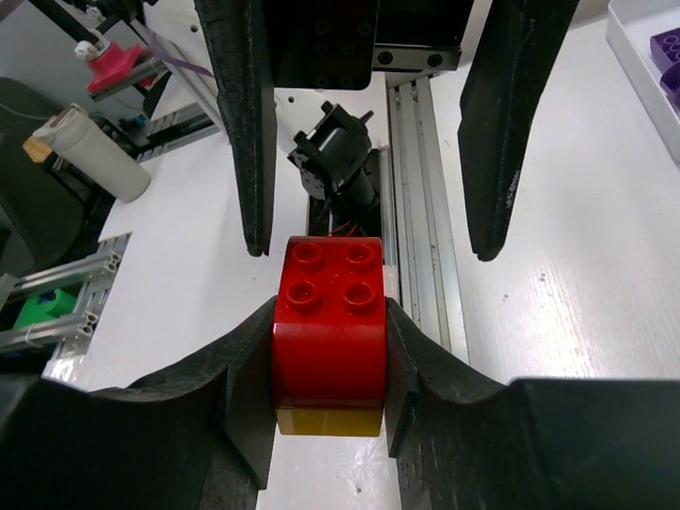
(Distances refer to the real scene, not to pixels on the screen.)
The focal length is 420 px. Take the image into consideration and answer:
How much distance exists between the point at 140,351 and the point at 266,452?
1.862 feet

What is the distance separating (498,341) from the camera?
0.40m

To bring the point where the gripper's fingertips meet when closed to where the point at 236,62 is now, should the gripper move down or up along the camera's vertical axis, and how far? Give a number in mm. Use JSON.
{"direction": "up", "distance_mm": 69}

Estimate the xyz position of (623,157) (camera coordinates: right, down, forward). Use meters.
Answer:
(0.300, -0.103, 0.451)

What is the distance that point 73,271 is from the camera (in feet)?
2.43

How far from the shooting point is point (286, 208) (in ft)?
2.07

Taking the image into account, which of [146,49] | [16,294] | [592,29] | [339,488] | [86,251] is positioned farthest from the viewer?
[86,251]

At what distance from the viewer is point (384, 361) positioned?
11.3cm

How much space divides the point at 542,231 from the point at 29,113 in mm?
2892

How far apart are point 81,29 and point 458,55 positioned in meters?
1.42

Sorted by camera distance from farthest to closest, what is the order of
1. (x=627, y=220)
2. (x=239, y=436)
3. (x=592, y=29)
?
(x=592, y=29)
(x=627, y=220)
(x=239, y=436)

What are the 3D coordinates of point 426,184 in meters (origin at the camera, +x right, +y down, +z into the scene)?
(0.102, -0.089, 0.551)

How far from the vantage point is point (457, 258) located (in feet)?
1.54

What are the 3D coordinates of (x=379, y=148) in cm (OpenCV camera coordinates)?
(4.5, -15.2, 61.2)

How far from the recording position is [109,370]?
60.1 cm

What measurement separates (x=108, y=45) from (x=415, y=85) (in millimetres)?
1043

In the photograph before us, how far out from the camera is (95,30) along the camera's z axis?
3.966ft

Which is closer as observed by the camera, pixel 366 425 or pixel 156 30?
pixel 366 425

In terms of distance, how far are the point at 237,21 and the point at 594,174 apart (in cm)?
45.9

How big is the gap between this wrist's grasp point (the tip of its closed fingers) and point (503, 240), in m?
0.06

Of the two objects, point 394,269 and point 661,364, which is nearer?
point 661,364

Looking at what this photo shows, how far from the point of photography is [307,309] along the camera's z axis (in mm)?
118

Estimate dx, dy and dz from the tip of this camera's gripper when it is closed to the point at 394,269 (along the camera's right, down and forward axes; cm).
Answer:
(5.9, 0.1, 34.0)

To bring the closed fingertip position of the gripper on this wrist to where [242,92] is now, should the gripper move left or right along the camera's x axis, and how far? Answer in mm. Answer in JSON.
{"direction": "left", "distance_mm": 23}

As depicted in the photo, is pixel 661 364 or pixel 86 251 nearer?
pixel 661 364

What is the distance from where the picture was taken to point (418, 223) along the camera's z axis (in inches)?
20.57

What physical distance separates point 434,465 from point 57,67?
9.875ft
